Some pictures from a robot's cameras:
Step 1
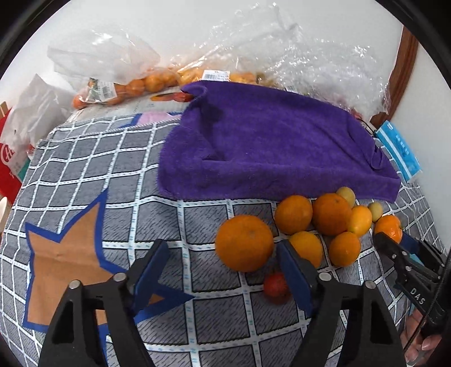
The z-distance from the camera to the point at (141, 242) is 11.8 cm.
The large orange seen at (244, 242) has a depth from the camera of 10.6 cm.
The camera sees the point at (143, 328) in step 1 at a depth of 8.3 cm.
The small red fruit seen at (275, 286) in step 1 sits 10.2 cm from the camera.
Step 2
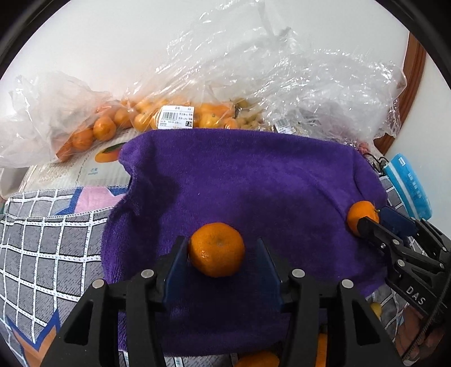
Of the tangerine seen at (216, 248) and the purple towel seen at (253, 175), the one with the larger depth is the purple towel.
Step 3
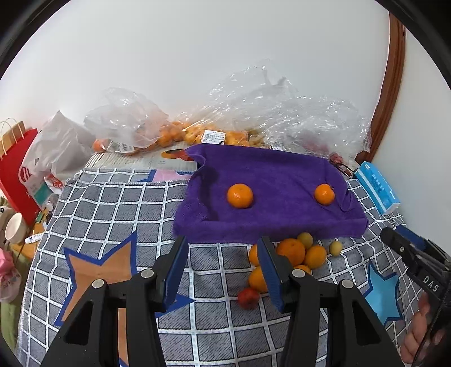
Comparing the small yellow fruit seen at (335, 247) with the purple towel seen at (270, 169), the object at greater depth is the purple towel.
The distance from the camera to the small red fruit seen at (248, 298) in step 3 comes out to 16.8 cm.
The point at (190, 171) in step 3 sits 34.4 cm from the camera.
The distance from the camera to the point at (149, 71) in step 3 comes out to 34.7 cm.
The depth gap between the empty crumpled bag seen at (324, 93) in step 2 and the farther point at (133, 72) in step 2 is 3.5 cm.
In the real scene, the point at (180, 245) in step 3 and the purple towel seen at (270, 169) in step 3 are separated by 32.0 cm, point to point.
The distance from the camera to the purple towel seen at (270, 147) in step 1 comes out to 20.4 cm.
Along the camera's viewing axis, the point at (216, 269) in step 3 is 20.6 cm out.
